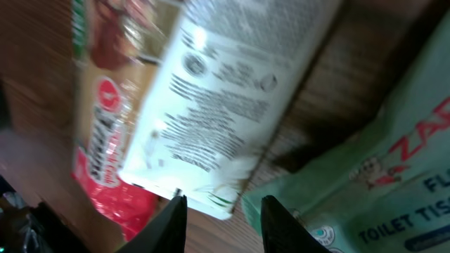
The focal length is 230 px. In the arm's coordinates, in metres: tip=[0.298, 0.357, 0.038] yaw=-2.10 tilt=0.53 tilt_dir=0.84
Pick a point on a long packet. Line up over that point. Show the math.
Long packet: at (244, 44)
Where the gripper would land: (252, 174)
Offset right in the picture ≈ 0.007 m (as if seen from straight overhead; perspective puts the point's pixel left of the landing spot)
Offset up in the picture ≈ 0.065 m
Picture right, in the arm's axes = (cos(yaw), sin(yaw)) = (cos(-2.10), sin(-2.10)) = (-0.505, -0.863)
Picture up, in the arm's axes = (-sin(yaw), cos(yaw)) = (0.863, -0.505)
Move = offset right × picture right + offset up × picture up = 0.007 × (-0.505, -0.863) + 0.065 × (0.863, -0.505) = (0.053, -0.039) m
Target = tip + move = (0.298, 0.357) + (0.053, -0.039) = (0.351, 0.318) m
Distance to move = √(0.053² + (-0.039)²) = 0.066 m
Lined up before the move (within 0.02 m)? 0.066 ≥ 0.02, so no
